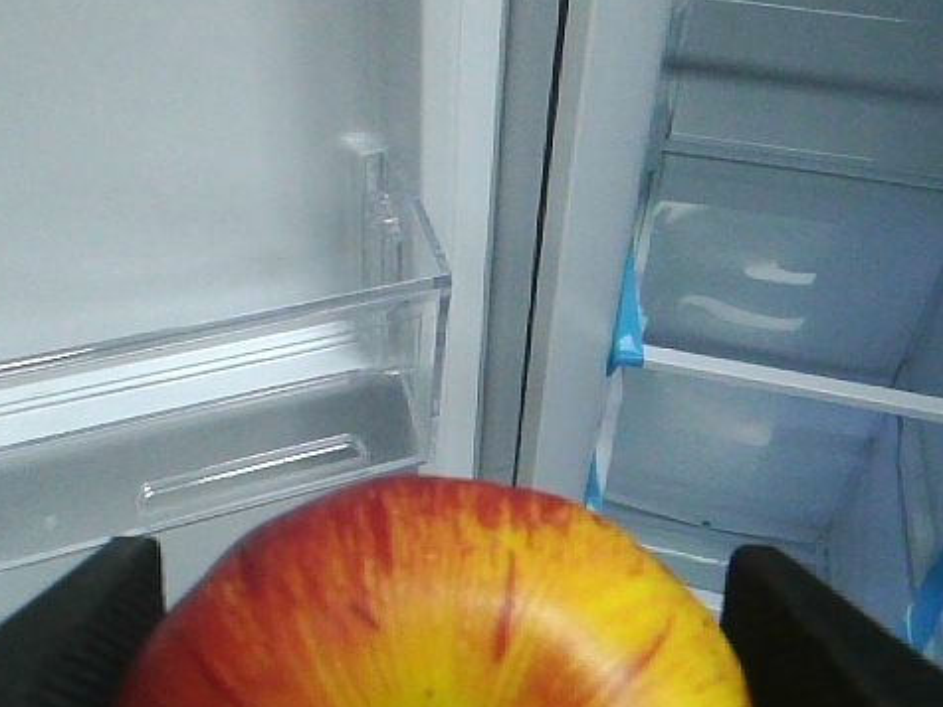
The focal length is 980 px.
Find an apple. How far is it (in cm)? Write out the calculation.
Position in the image: (426, 676)
Edge pixels: (127, 676), (739, 676)
Size in the image = 739 − 127 = 612 px
Real size ≈ 6.1 cm
Distance from the camera = focal length × real size ÷ size in the image = 980 × 6.1 ÷ 612 = 9.8 cm
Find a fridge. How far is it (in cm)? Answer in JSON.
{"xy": [674, 226], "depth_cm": 98.0}
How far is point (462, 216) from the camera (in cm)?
37.0
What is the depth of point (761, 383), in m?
0.66
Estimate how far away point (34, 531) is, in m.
0.33
